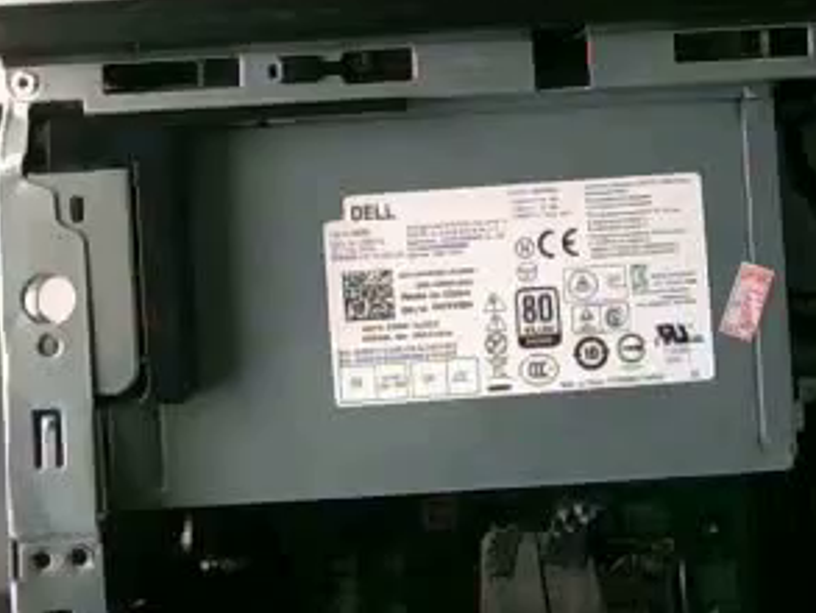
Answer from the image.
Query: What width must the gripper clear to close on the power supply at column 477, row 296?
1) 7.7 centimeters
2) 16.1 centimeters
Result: 1) 7.7 centimeters
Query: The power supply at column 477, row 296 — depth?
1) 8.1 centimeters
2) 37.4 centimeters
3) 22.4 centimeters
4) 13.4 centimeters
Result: 3) 22.4 centimeters
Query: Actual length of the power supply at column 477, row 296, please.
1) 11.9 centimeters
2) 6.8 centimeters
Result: 1) 11.9 centimeters
